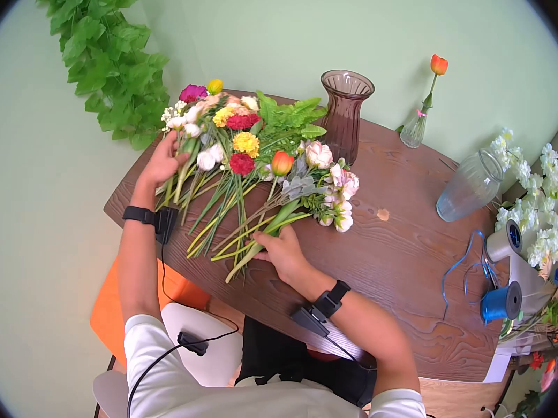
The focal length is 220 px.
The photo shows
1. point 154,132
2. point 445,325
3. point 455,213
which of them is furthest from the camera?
point 154,132

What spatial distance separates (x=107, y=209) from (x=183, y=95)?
411mm

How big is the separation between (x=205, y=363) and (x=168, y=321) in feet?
0.621

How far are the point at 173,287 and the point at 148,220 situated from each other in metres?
0.507

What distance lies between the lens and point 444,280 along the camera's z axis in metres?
0.342

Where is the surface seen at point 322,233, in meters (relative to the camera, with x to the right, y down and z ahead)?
(0.087, 0.049, 0.419)

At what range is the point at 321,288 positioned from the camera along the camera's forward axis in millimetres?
308

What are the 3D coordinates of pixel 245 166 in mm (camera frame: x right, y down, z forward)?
(-55, -72, 355)

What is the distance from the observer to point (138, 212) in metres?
0.309

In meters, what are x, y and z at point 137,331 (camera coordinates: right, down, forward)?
(-0.188, 0.164, 0.205)

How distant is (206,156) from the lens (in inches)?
14.74

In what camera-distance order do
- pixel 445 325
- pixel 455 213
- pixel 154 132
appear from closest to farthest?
pixel 445 325 → pixel 455 213 → pixel 154 132

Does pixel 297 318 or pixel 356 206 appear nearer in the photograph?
pixel 297 318

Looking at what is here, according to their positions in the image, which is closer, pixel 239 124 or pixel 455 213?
pixel 239 124

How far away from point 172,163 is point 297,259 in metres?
0.282

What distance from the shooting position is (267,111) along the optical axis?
1.310 ft

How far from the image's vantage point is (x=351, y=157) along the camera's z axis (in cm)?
43.6

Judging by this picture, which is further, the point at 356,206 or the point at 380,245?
the point at 356,206

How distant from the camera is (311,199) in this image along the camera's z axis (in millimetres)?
370

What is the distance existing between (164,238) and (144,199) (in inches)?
3.23

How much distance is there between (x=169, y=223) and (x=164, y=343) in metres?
0.216

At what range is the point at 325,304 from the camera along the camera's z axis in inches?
11.79

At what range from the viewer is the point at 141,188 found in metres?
0.317
